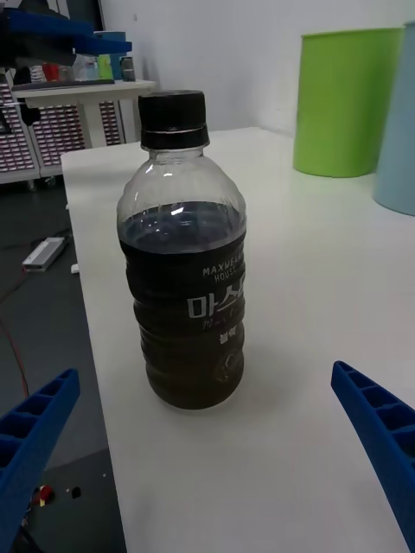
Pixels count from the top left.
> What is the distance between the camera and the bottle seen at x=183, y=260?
around 6.2 inches
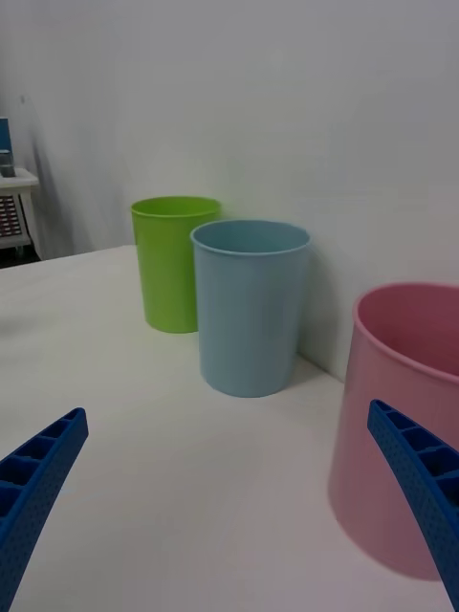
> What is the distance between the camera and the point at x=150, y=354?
around 25.5 inches
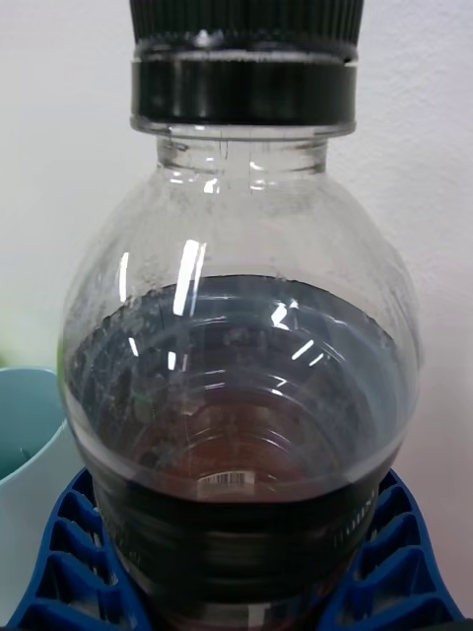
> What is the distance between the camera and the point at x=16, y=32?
around 9.4 inches
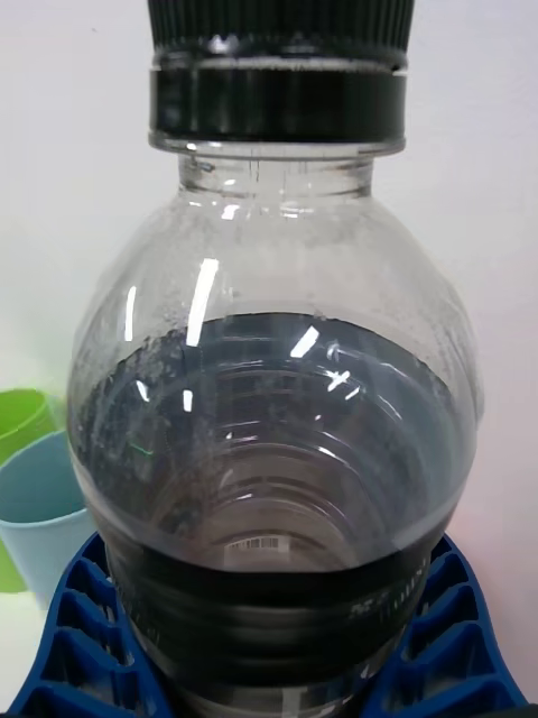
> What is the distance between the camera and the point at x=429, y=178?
around 10.9 inches
